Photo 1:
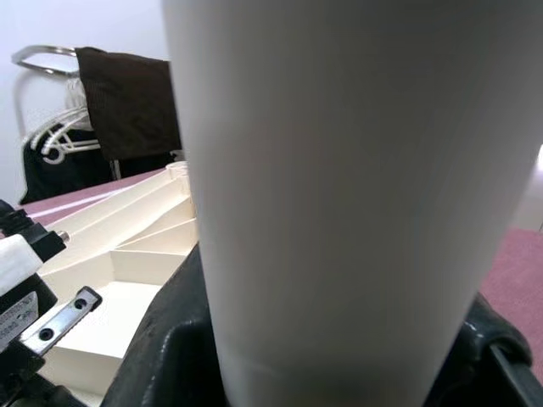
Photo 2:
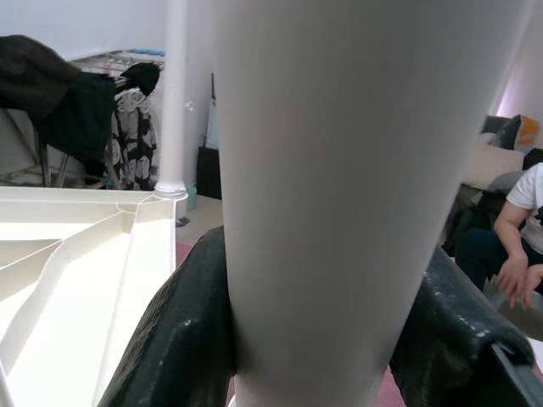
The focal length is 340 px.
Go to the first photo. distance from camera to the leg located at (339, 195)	60 mm
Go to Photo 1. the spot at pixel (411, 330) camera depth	69 mm
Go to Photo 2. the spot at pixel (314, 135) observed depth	47 mm
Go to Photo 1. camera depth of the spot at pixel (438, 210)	61 mm
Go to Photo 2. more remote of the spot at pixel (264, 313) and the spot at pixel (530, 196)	the spot at pixel (530, 196)
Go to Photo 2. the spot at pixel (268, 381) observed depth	67 mm
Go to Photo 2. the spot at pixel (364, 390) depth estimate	69 mm
